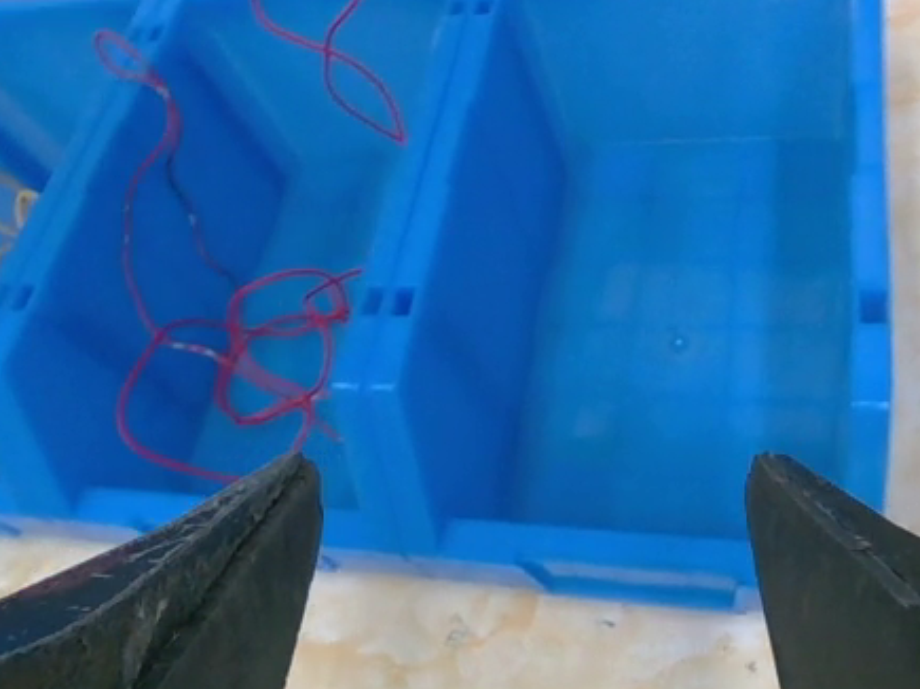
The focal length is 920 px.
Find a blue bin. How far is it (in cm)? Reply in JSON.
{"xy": [631, 337], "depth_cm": 39.1}
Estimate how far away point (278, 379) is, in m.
0.421
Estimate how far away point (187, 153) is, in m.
0.406
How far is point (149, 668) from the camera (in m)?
0.085
